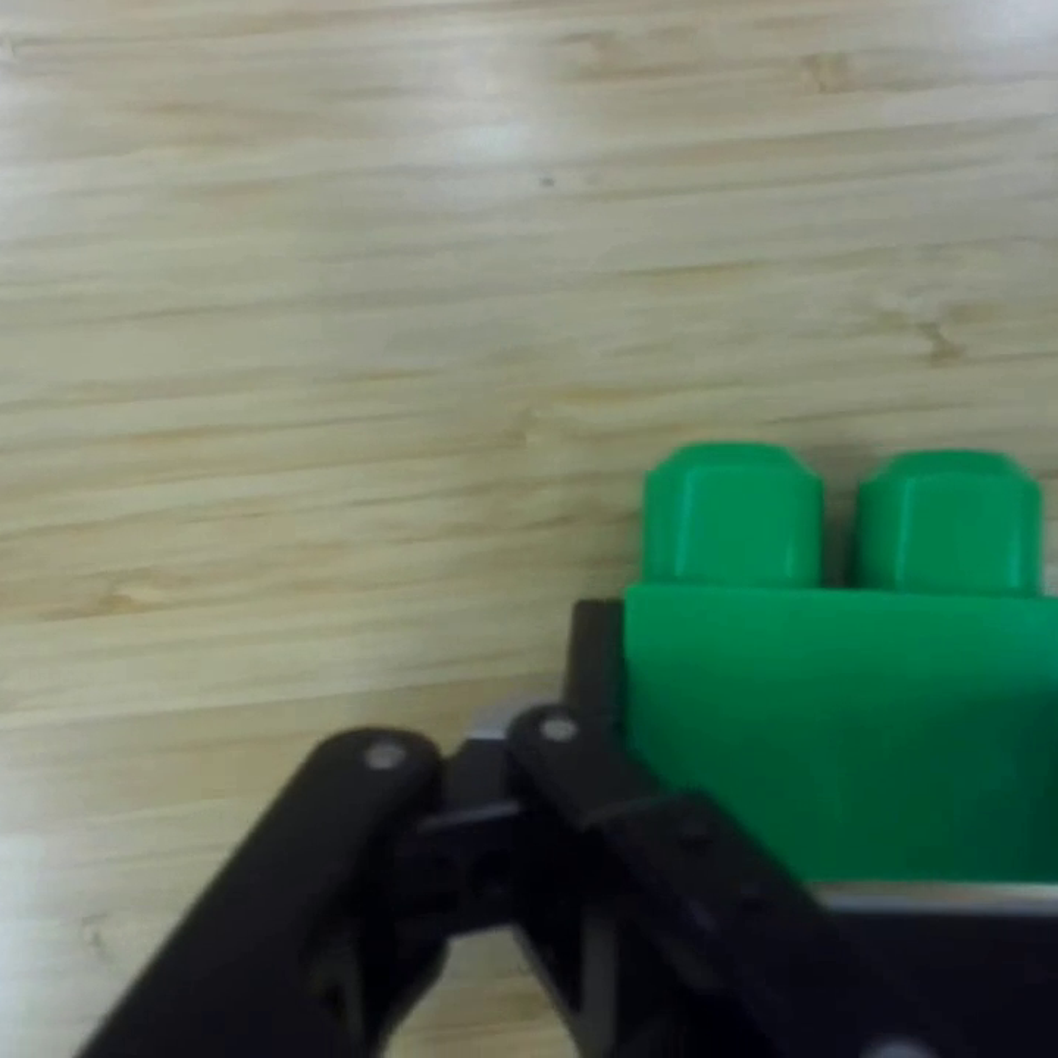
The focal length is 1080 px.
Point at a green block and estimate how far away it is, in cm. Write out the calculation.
Location: (873, 714)
Edges: (857, 878), (861, 493)
Apparent size = √((861 - 857)² + (878 - 493)²) = 385 px
Actual size ≈ 5.3 cm
Distance from the camera = focal length · actual size / apparent size = 1080 · 5.3 / 385 = 14.9 cm
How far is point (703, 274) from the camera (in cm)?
17.5
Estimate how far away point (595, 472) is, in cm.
17.3
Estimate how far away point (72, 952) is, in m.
0.166
